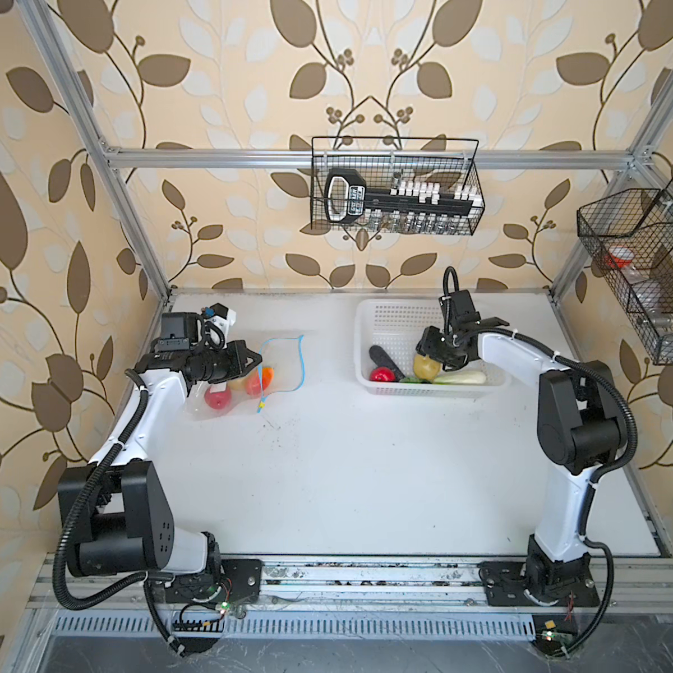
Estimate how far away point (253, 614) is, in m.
0.723
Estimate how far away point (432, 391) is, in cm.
95.2
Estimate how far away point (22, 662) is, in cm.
68.0
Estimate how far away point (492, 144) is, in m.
0.923
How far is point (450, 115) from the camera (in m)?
0.874
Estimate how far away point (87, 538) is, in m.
0.425
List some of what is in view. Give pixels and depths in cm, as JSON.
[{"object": "dark toy eggplant", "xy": [381, 358], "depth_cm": 102.6}, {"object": "red yellow toy mango", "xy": [260, 378], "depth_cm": 84.7}, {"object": "red toy apple", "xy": [219, 400], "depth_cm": 94.9}, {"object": "clear zip top bag", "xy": [281, 369], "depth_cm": 107.0}, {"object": "red toy tomato", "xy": [382, 374], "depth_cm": 97.0}, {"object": "aluminium base rail", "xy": [293, 597], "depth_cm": 73.9}]
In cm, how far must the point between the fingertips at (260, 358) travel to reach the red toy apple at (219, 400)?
17.8
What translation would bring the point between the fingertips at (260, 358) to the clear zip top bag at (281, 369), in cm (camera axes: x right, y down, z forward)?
1.7, 4.1, 21.4
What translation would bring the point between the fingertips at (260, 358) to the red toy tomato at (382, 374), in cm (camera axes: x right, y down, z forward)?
26.7, 4.5, 11.4
